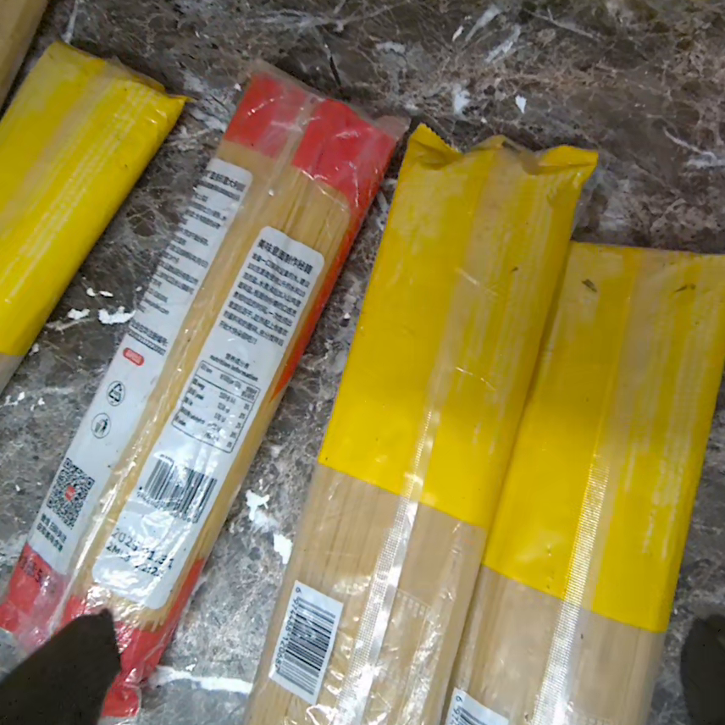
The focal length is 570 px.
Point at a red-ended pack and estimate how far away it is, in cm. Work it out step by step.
Pixel: (208, 353)
Opposite edges: (115, 353), (268, 423)
Apparent size = √((268 − 115)² + (423 − 353)²) = 168 px
Physical size ≈ 8.0 cm
Distance from the camera = focal length × physical size / apparent size = 570 × 8.0 / 168 = 27.1 cm
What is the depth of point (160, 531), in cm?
24.7
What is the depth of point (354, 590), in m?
0.235
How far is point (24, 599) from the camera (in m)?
0.259
